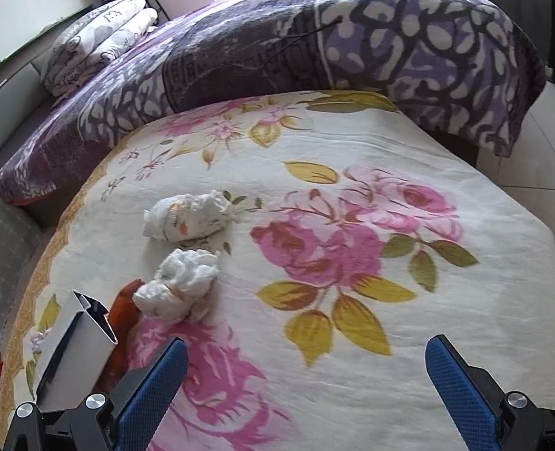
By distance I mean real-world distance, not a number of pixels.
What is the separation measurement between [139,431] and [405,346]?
134 mm

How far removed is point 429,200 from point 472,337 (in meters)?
0.11

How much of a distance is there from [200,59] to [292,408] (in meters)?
0.46

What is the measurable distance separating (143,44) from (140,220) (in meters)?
1.26

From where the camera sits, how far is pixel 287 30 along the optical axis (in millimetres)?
343

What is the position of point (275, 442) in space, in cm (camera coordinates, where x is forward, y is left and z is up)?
(12.9, 0.4, -11.8)

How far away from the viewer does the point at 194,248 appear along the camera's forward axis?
23.7cm

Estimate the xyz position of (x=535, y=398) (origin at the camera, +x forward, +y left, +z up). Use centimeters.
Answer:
(8.9, -13.6, -8.9)

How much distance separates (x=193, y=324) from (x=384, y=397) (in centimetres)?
13.3

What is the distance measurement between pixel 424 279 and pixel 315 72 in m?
0.32

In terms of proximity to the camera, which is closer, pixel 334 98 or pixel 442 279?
pixel 442 279

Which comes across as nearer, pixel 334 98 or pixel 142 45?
pixel 334 98

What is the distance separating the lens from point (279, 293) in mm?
184

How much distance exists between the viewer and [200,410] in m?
0.15

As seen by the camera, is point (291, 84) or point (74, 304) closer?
point (74, 304)

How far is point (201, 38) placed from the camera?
40.9cm

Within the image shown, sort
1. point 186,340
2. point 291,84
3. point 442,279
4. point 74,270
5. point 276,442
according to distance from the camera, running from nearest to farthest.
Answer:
1. point 276,442
2. point 442,279
3. point 186,340
4. point 74,270
5. point 291,84

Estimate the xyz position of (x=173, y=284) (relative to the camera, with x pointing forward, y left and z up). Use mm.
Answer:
(179, 68, -37)

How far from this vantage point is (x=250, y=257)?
0.21m

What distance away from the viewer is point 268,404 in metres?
0.14

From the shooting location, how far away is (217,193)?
23.5 cm

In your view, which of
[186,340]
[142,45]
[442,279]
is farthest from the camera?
[142,45]

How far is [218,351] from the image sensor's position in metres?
0.17
